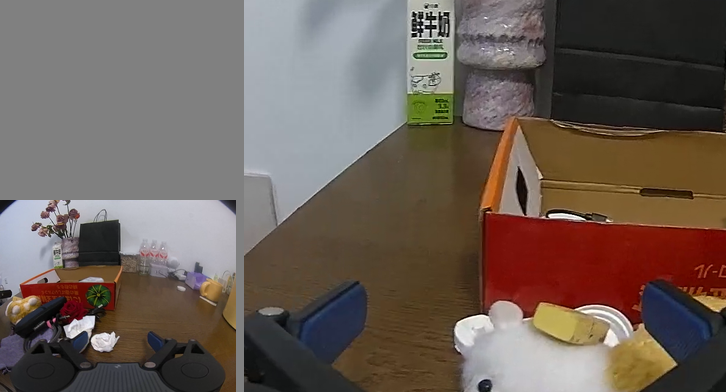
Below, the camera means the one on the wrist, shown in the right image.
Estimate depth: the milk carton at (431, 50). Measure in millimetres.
659
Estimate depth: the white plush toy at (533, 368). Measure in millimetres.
168
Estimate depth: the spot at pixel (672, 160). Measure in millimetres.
435
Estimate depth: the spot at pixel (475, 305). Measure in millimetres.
282
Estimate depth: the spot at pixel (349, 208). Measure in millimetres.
409
